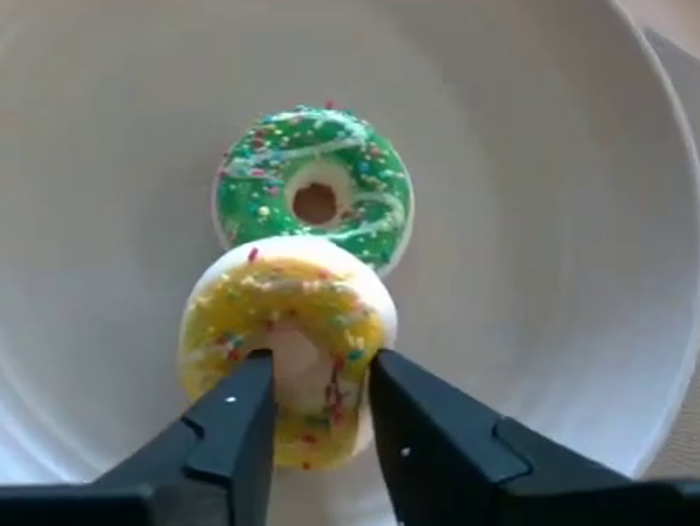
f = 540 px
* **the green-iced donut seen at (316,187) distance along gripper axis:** 3.6 cm
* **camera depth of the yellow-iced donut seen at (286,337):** 10.1 cm
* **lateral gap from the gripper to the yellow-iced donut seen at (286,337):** 0.8 cm left
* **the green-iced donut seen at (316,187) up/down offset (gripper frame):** 3.0 cm up
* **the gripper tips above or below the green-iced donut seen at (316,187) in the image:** below
